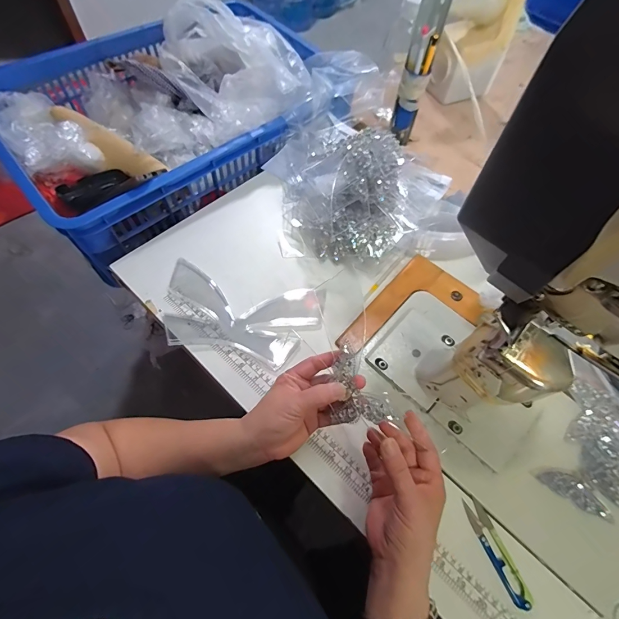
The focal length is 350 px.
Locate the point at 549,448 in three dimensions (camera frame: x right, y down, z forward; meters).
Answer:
(0.283, 0.164, 0.419)

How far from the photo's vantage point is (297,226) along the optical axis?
0.574m

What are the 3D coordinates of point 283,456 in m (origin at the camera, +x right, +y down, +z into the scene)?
(-0.027, 0.153, 0.369)

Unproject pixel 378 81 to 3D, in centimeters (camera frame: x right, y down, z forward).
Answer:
(12.5, -40.9, 63.8)

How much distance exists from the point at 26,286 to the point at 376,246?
144.6cm

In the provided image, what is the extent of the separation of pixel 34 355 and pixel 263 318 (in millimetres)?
1184

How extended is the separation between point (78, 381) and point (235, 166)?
3.368ft

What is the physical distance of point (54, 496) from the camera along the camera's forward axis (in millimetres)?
229

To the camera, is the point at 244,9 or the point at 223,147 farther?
the point at 244,9

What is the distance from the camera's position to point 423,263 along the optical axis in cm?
52.5

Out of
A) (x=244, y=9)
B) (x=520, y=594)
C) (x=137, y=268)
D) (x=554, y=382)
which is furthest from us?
(x=244, y=9)

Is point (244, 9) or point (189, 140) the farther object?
point (244, 9)

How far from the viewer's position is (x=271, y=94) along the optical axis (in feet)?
1.950

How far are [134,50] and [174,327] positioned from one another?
621mm

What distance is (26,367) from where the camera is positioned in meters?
1.224

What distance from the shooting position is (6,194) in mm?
1487

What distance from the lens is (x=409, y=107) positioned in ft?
2.036

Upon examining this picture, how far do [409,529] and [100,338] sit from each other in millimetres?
1276

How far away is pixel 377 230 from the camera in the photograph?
500mm

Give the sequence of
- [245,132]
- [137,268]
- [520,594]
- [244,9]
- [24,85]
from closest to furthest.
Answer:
[520,594]
[137,268]
[245,132]
[24,85]
[244,9]

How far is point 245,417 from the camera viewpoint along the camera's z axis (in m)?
0.374

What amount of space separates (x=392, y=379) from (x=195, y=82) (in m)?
0.674
